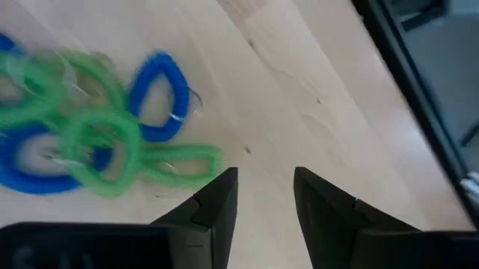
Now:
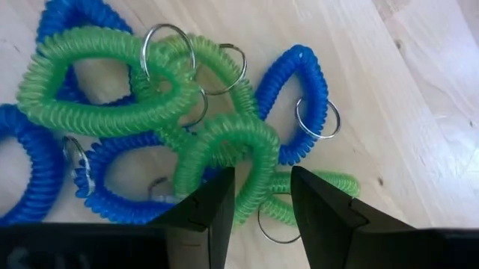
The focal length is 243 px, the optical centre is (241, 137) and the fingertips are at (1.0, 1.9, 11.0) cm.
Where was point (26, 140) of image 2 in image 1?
out of view
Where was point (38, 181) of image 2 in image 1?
out of view
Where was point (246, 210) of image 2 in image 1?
[127, 176]
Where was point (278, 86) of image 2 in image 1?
[145, 82]
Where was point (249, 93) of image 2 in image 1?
[119, 90]
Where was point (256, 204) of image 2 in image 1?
[133, 171]
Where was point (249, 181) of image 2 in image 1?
[128, 156]
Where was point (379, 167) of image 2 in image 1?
[244, 138]
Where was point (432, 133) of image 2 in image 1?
[286, 109]
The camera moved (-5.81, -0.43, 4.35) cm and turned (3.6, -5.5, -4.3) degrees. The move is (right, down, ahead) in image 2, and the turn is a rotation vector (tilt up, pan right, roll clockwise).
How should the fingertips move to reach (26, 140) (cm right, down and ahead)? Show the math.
Match in image 1: out of view, so can't triangulate
Depth ≈ 9.0 cm
Right of the camera = (x − centre x) × depth / focal length = (26 − 241) × 9.0 / 243 = -8.0 cm
Down from the camera = (y − centre y) × depth / focal length = (140 − 137) × 9.0 / 243 = 0.1 cm
Offset = (right, down, depth) − fingertips = (-8.0, 0.1, 9.0) − (1.0, 1.9, 11.0) = (-9.0, -1.8, -2.0) cm
If I closed now, would that point be between the fingertips? no
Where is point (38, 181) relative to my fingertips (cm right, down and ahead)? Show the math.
Match in image 1: out of view, so can't triangulate
Depth ≈ 9.1 cm
Right of the camera = (x − centre x) × depth / focal length = (38 − 241) × 9.1 / 243 = -7.6 cm
Down from the camera = (y − centre y) × depth / focal length = (181 − 137) × 9.1 / 243 = 1.6 cm
Offset = (right, down, depth) − fingertips = (-7.6, 1.6, 9.1) − (1.0, 1.9, 11.0) = (-8.6, -0.3, -1.9) cm
If I closed now, would that point be between the fingertips? no
